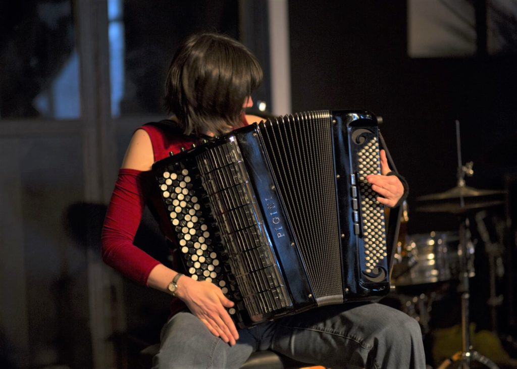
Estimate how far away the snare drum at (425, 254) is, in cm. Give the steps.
Edge pixels: (392, 277), (455, 277)
Actual size ≈ 31.1 cm
Apparent size = 455 - 392 = 63 px
Focal length ≈ 1180 px
Distance = focal length * actual size / apparent size = 1180 * 31.1 / 63 = 582.5 cm
